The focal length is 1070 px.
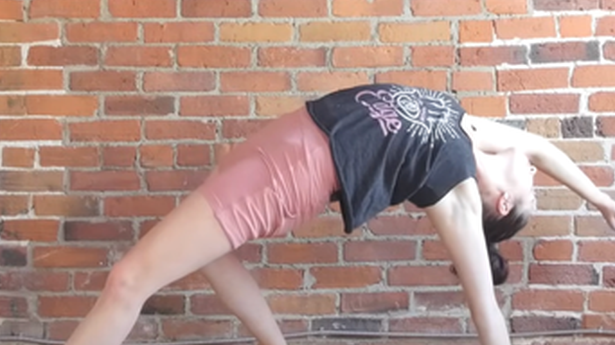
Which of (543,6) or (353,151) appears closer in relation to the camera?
(353,151)

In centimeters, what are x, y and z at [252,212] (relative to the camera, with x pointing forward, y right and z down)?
(300, -15, 11)

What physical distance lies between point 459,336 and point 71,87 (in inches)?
65.2

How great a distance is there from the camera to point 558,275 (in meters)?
3.85

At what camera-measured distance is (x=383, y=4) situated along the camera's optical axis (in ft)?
12.3

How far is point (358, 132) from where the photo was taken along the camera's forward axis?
299 centimetres

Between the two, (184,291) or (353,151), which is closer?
(353,151)

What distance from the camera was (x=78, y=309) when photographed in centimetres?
390

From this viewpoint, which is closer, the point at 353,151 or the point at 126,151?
the point at 353,151

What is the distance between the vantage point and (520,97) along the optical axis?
3.77 meters

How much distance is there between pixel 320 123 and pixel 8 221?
1.45 m

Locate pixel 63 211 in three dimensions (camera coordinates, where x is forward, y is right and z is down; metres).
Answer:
(3.88, -0.88, 0.14)

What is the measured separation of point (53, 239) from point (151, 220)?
365 millimetres

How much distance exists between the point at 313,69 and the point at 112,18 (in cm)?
74

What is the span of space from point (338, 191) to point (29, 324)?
1.50 m

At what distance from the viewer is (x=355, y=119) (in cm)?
300

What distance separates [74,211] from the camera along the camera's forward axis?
3879 millimetres

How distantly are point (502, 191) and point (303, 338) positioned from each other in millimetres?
1079

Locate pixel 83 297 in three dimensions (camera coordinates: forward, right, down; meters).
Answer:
(3.90, -0.81, 0.45)

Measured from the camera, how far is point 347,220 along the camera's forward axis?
2.97 m

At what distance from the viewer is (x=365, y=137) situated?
117 inches
